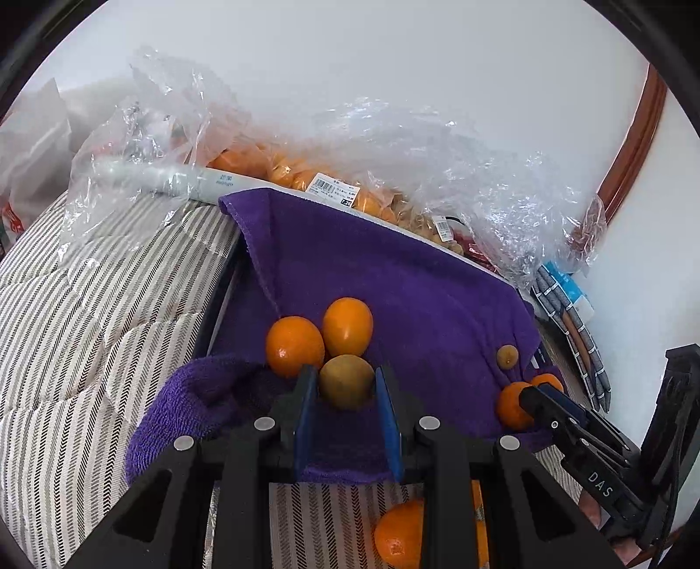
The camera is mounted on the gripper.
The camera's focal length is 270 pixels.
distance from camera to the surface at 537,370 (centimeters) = 24.4
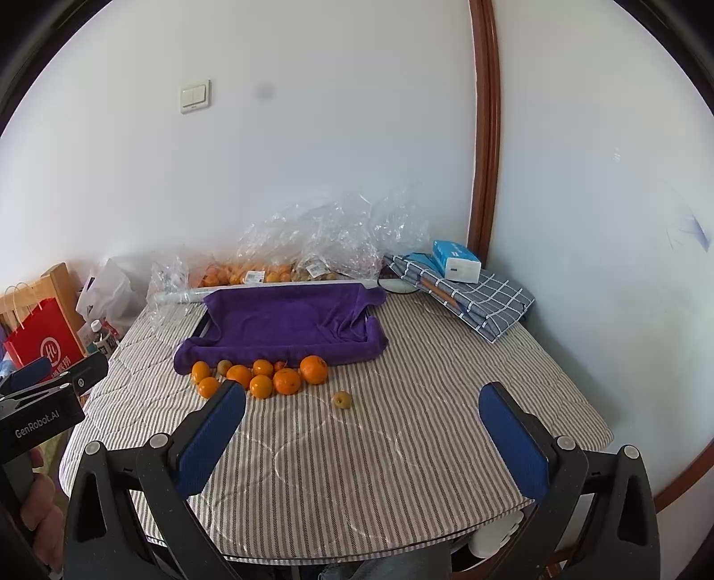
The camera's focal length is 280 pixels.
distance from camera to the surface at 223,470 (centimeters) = 26.0
